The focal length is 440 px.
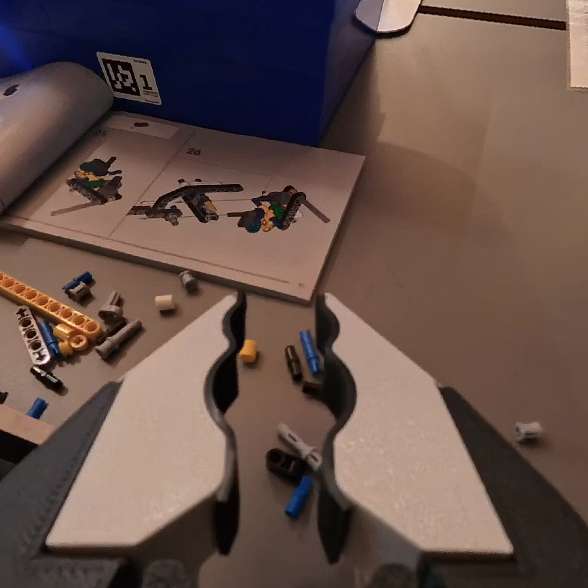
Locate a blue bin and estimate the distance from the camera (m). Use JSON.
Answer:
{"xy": [155, 13], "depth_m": 0.267}

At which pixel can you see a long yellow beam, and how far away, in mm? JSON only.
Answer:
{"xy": [23, 293], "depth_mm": 216}

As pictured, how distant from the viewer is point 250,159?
0.965 ft

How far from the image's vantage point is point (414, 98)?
0.347 meters

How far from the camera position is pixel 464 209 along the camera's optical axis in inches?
10.45

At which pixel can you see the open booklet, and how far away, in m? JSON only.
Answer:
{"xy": [189, 201], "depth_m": 0.266}

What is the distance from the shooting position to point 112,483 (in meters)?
0.069

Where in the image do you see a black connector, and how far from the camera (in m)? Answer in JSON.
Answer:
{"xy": [283, 461], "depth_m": 0.164}

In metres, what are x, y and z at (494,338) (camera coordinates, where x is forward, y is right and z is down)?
(0.207, 0.093, 0.022)

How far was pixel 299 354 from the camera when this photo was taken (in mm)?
201

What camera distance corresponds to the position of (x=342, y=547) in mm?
73

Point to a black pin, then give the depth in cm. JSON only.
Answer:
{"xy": [292, 362], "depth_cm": 19.3}

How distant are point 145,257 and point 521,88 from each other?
307mm

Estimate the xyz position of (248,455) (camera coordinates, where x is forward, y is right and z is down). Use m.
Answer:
(0.171, -0.019, 0.065)

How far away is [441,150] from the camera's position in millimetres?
305

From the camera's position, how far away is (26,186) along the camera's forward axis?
0.267 metres

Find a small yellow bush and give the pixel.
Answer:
(248,350)
